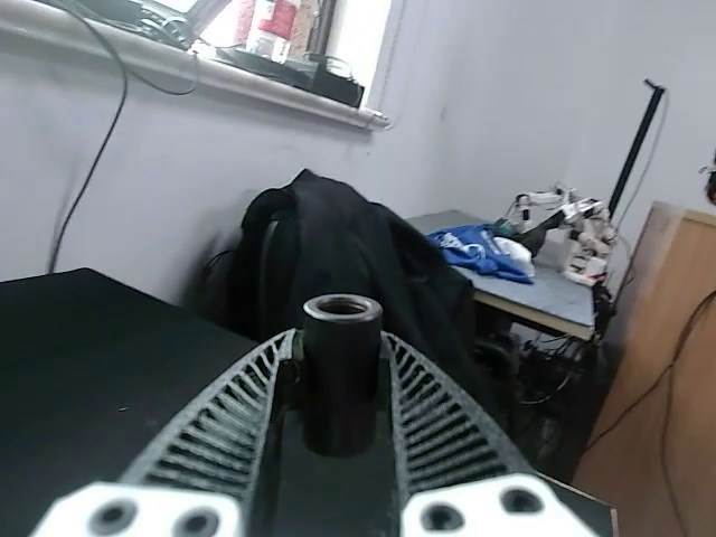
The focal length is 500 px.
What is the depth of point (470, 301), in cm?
103.5
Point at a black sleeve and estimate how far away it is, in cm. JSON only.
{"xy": [339, 385], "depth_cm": 12.8}
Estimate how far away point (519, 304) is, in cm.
109.0
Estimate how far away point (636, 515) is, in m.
1.384
